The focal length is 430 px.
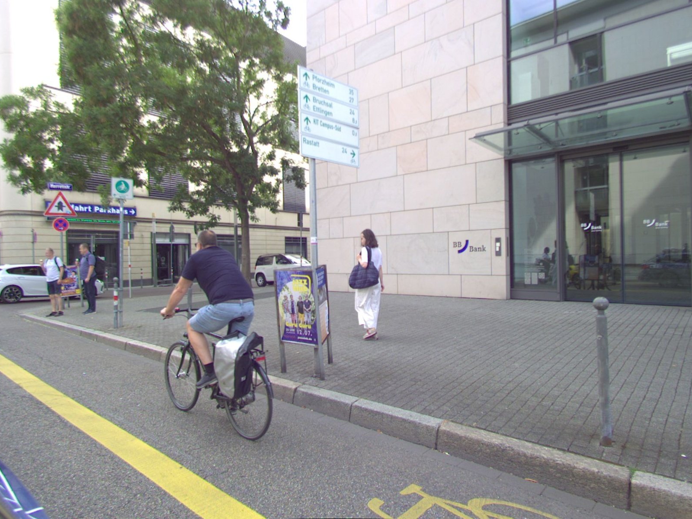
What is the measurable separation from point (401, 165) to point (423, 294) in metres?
3.60

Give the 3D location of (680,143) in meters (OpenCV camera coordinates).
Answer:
(6.64, -2.24, 8.63)

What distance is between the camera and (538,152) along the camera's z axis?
9936mm

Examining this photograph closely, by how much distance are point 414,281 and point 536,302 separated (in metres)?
3.23

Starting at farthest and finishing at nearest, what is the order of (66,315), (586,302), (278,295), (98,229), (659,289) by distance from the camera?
(98,229), (66,315), (586,302), (659,289), (278,295)

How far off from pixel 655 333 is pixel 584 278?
10.6 meters

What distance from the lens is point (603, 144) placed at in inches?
366

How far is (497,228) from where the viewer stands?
34.7 ft

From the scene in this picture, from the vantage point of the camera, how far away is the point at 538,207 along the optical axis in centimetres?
2716

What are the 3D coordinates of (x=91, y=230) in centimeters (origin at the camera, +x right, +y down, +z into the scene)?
(-1494, -164, 2522)

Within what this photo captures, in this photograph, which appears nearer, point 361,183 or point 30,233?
point 361,183

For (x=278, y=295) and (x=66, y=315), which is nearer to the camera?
(x=278, y=295)

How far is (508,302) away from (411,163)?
454cm

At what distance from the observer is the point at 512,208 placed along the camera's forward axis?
34.7ft

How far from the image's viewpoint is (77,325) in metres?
9.88

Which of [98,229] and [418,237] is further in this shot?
[98,229]

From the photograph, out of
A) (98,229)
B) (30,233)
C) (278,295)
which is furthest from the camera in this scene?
(98,229)

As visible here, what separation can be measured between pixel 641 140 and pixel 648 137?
0.13 m

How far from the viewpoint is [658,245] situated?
8903 mm

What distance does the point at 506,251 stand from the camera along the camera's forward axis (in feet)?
34.2

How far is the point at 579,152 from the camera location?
31.9 feet

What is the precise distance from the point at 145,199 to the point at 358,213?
1999 centimetres

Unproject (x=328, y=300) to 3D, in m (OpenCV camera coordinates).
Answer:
(-0.21, 0.50, 5.42)
